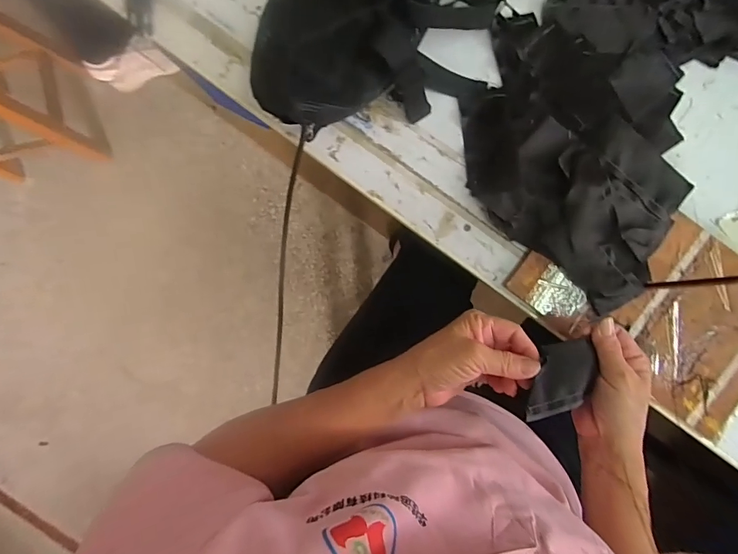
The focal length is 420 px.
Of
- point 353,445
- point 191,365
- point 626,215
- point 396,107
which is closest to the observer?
point 353,445

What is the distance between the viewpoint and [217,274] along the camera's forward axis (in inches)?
49.13

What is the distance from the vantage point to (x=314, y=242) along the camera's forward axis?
122.1 cm

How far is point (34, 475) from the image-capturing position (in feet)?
4.299

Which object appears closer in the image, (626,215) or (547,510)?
(547,510)

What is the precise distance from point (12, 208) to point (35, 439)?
69.4 cm

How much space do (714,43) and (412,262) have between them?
409mm

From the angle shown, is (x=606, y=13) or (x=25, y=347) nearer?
(x=606, y=13)

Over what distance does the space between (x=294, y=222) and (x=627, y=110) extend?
3.043 feet

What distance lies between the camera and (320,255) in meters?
1.223

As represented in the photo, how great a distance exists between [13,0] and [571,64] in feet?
4.517

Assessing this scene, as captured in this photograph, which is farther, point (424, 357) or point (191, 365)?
point (191, 365)

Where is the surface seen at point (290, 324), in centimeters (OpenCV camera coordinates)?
(-22.0, 13.8, 124.5)

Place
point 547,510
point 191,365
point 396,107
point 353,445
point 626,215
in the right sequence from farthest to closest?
point 191,365 → point 396,107 → point 626,215 → point 353,445 → point 547,510

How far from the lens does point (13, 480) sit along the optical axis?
50.98 inches

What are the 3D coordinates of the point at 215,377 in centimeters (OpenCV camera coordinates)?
(-41.4, 27.5, 120.8)

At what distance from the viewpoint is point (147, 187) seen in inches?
51.23

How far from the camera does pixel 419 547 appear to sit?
246 millimetres

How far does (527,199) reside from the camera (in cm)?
42.6

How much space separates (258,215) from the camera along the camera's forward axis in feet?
4.061

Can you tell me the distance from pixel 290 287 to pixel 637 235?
970mm

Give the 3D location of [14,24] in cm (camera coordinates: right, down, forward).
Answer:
(-77.5, -55.8, 102.2)

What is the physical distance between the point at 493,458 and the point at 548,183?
27.3 centimetres
